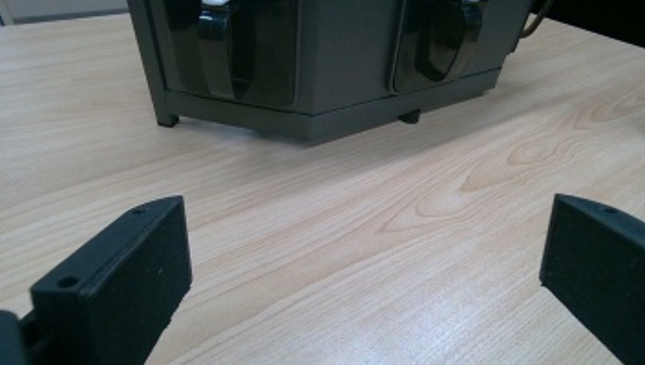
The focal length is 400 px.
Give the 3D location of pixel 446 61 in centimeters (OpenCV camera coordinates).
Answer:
(8.3, -8.1, 26.6)

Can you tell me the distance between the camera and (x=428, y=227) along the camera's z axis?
0.739 ft

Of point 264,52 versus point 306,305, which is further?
point 264,52

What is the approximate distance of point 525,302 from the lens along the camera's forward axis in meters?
0.188

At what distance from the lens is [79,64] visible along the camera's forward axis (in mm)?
364

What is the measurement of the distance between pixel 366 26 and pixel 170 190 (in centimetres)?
15.2

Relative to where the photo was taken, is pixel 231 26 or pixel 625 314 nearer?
pixel 625 314

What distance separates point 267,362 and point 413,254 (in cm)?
9.3

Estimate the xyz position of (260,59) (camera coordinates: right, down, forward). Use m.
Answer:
(-0.036, -0.072, 0.234)

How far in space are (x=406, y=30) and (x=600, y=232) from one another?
8.02 inches

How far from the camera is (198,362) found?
15.5 cm

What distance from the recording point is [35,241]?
0.637 ft

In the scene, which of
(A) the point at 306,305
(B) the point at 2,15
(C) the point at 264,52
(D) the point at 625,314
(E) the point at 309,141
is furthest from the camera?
(B) the point at 2,15

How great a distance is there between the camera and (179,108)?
0.274 meters

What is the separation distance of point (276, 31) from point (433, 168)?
0.443ft

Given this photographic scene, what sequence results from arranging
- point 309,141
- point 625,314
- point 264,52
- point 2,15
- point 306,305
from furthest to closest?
point 2,15
point 309,141
point 264,52
point 306,305
point 625,314

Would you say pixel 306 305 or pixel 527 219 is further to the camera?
pixel 527 219

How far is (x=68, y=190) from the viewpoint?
22.6 cm

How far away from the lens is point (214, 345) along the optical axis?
16.1 centimetres

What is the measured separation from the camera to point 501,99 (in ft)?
1.184

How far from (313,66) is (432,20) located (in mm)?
86

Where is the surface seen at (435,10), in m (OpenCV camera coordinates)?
(0.071, -0.109, 0.250)

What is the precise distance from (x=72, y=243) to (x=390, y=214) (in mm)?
168
